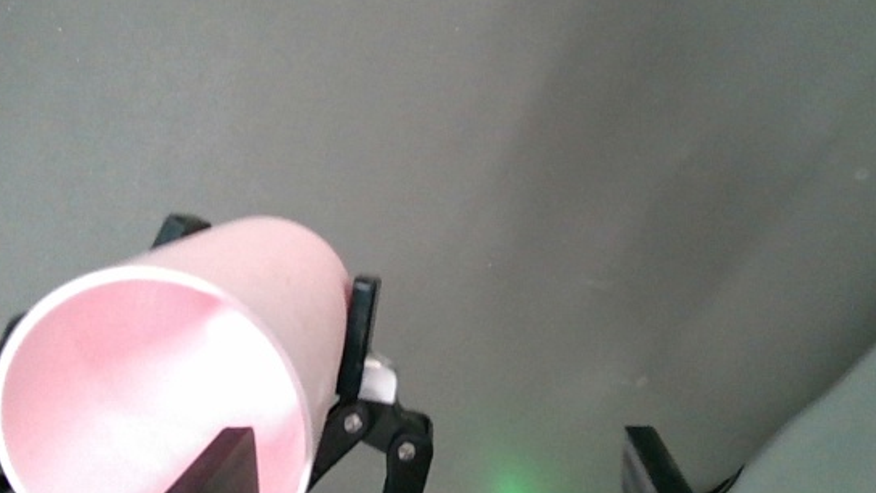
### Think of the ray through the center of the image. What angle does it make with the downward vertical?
~26 deg

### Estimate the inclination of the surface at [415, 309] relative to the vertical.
~90 deg

